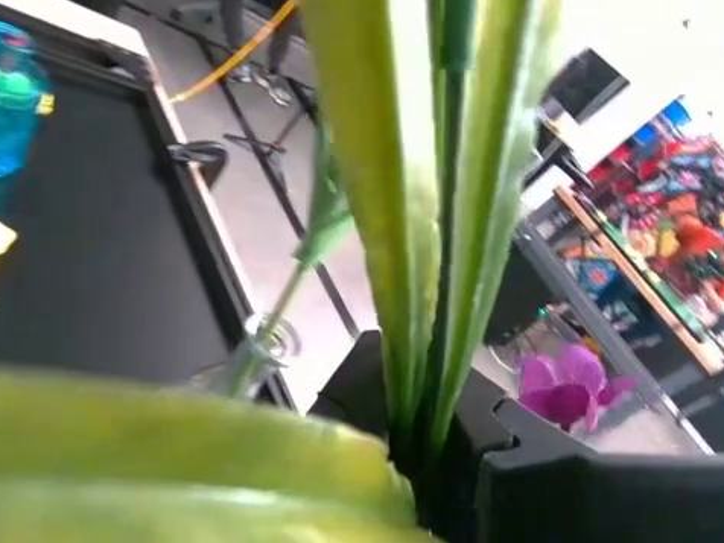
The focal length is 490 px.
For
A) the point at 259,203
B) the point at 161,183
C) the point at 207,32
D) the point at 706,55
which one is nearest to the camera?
the point at 161,183

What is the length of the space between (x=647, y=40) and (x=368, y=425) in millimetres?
4316

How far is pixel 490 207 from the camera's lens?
7.0cm

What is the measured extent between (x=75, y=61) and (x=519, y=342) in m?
2.872

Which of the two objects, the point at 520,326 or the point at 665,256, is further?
the point at 665,256

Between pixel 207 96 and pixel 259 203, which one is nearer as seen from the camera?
pixel 259 203

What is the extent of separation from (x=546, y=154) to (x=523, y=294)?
1.156 meters

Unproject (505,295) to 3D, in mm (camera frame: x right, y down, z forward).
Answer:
(811, 137, 2776)

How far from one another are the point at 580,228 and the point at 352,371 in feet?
10.384

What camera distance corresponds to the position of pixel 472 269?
0.240 feet

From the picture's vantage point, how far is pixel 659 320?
2702 millimetres

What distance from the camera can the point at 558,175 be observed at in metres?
3.367

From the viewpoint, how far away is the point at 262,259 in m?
1.954

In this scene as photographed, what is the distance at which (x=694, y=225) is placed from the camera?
328.7 cm

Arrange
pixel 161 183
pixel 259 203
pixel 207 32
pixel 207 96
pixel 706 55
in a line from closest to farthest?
pixel 161 183 < pixel 259 203 < pixel 207 96 < pixel 207 32 < pixel 706 55

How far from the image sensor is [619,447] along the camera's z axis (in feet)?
9.966

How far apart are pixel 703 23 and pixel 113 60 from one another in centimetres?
410.0

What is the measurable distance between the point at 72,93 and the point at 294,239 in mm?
1680

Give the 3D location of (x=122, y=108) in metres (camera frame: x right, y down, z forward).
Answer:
(-0.268, -0.182, 0.548)

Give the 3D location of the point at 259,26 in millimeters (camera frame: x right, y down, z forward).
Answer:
(-580, -1387, 2778)

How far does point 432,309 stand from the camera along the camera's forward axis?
0.248ft

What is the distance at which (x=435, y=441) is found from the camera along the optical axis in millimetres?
74
